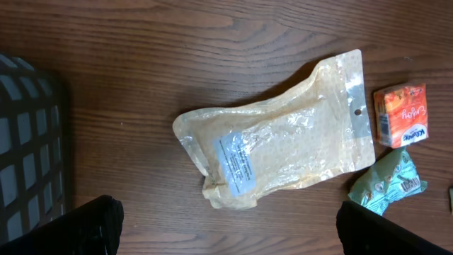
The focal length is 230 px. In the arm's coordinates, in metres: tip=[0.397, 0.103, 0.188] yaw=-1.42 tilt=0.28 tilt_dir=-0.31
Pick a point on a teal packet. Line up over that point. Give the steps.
Teal packet: at (389, 183)
Going straight down, the gripper lands at: (208, 127)
Error right in the picture ≈ 0.234 m
Error up in the picture ≈ -0.077 m
Picture right, in the arm's axes = (cos(yaw), sin(yaw)) = (cos(-1.42), sin(-1.42)) = (0.150, -0.989)
Picture up, in the arm's axes = (-sin(yaw), cos(yaw)) = (0.989, 0.150)
Move = error right * picture right + error up * picture up = 0.234 * (0.150, -0.989) + (-0.077) * (0.989, 0.150) = (-0.041, -0.243) m
New position = tip + move = (0.397, 0.103) + (-0.041, -0.243) = (0.356, -0.140) m
Distance to move = sqrt((-0.041)^2 + (-0.243)^2) = 0.246 m
Lined up already (within 0.02 m)? 0.246 >= 0.02, so no
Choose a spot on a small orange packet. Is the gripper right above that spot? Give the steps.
Small orange packet: at (400, 100)
Going straight down, the gripper lands at: (208, 127)
Error right in the picture ≈ 0.235 m
Error up in the picture ≈ 0.030 m
Picture right, in the arm's axes = (cos(yaw), sin(yaw)) = (cos(-1.42), sin(-1.42)) = (0.150, -0.989)
Picture up, in the arm's axes = (-sin(yaw), cos(yaw)) = (0.989, 0.150)
Move = error right * picture right + error up * picture up = 0.235 * (0.150, -0.989) + 0.030 * (0.989, 0.150) = (0.065, -0.228) m
New position = tip + move = (0.397, 0.103) + (0.065, -0.228) = (0.462, -0.125) m
Distance to move = sqrt(0.065^2 + (-0.228)^2) = 0.237 m
Lined up (within 0.02 m)? 0.237 >= 0.02, so no
